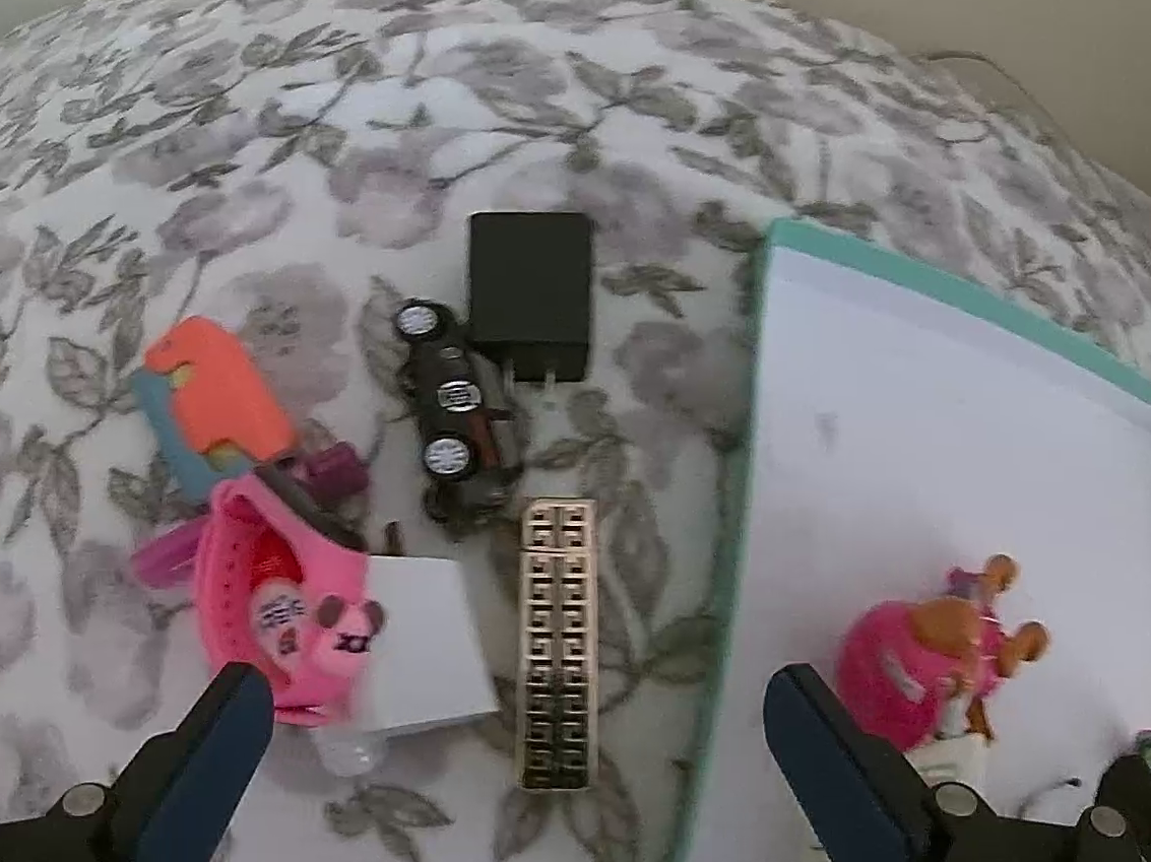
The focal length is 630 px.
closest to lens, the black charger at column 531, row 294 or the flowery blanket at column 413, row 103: black charger
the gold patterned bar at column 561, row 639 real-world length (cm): 8
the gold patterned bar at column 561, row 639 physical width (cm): 2
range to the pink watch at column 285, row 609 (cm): 16
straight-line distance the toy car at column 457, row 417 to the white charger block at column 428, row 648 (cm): 6
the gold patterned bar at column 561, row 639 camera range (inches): 6
